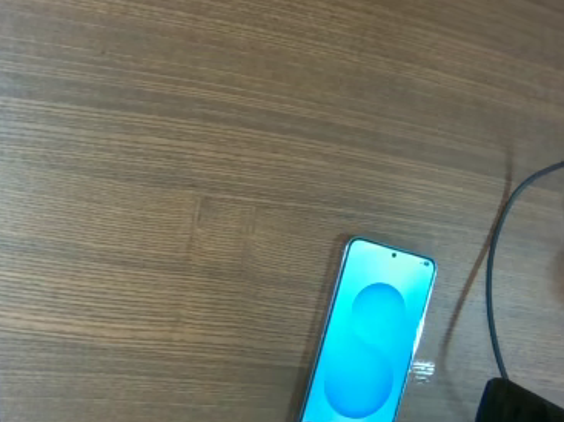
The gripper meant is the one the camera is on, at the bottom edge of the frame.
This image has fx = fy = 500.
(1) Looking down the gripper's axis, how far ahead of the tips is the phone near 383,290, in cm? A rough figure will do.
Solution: 22 cm.
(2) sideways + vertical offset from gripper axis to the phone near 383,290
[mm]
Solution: Right 97 mm, down 116 mm.
